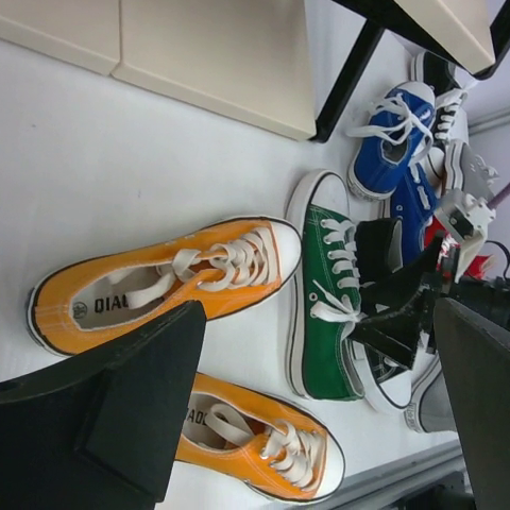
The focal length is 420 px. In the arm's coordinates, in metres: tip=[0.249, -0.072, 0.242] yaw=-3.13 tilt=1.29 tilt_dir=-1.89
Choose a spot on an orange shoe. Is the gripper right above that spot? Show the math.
Orange shoe: at (227, 266)
Going straight down, the gripper lands at: (85, 337)
Gap right in the image: about 0.074 m
Gap up in the image: about 0.056 m
Image right, in the arm's axes = (cos(yaw), sin(yaw)) = (cos(-3.13), sin(-3.13)) = (-1.000, -0.012)
Image up, in the arm's axes = (-sin(yaw), cos(yaw)) = (0.012, -1.000)
Move = gap right * image right + gap up * image up = 0.074 * (-1.000, -0.012) + 0.056 * (0.012, -1.000) = (-0.073, -0.057) m
New position = tip + move = (0.249, -0.072) + (-0.073, -0.057) = (0.176, -0.129) m
Distance to move = sqrt((-0.073)^2 + (-0.057)^2) = 0.093 m
Lined up (within 0.02 m)? 0.093 >= 0.02, so no
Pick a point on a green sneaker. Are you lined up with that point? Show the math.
Green sneaker: at (326, 302)
Going straight down, the gripper lands at: (85, 337)
Gap right in the image: about 0.210 m
Gap up in the image: about 0.046 m
Image right, in the arm's axes = (cos(yaw), sin(yaw)) = (cos(-3.13), sin(-3.13)) = (-1.000, -0.012)
Image up, in the arm's axes = (-sin(yaw), cos(yaw)) = (0.012, -1.000)
Move = gap right * image right + gap up * image up = 0.210 * (-1.000, -0.012) + 0.046 * (0.012, -1.000) = (-0.209, -0.049) m
New position = tip + move = (0.249, -0.072) + (-0.209, -0.049) = (0.040, -0.121) m
Distance to move = sqrt((-0.209)^2 + (-0.049)^2) = 0.215 m
Lined up (within 0.02 m)? 0.215 >= 0.02, so no
